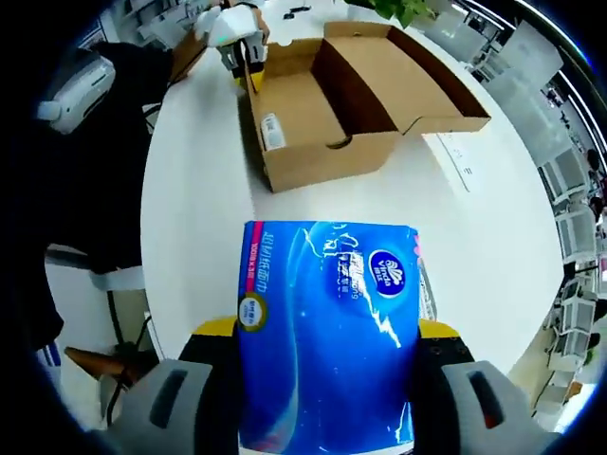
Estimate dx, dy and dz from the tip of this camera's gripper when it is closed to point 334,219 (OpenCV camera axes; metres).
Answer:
(0.011, -0.070, 0.133)

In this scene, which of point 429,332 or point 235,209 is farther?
point 235,209

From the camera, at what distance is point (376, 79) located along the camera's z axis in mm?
221

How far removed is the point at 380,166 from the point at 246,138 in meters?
0.213

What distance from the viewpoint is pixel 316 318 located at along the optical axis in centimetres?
7.2

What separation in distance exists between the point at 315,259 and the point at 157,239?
28.4cm

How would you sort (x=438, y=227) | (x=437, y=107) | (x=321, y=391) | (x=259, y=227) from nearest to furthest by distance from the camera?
(x=321, y=391) < (x=259, y=227) < (x=437, y=107) < (x=438, y=227)

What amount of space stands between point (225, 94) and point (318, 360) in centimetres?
45.6

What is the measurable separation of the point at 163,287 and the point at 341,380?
277 mm

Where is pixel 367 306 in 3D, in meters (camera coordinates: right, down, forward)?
(0.020, 0.030, 0.074)

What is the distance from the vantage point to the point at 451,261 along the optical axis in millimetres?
260

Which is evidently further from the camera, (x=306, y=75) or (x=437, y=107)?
(x=306, y=75)

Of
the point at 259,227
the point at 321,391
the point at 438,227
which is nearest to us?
the point at 321,391

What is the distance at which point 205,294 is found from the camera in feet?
0.730

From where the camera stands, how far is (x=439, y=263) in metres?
0.258

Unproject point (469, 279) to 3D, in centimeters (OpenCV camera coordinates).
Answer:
(25.1, 8.0, 25.5)

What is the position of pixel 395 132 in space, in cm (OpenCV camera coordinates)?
(8.7, -11.1, 19.4)

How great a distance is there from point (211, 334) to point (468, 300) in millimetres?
349

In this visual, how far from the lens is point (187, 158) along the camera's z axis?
26.8cm

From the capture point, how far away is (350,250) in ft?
0.267

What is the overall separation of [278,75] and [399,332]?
46.9cm

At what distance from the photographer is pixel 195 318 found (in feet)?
0.697

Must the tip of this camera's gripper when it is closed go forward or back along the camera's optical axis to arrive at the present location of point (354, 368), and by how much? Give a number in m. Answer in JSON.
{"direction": "back", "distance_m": 0.062}

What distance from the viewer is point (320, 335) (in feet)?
0.231

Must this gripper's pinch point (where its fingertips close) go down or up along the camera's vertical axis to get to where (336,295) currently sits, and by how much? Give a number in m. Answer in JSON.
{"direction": "up", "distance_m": 0.030}

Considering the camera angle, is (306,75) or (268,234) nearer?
(268,234)

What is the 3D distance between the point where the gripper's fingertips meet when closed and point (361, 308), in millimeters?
60
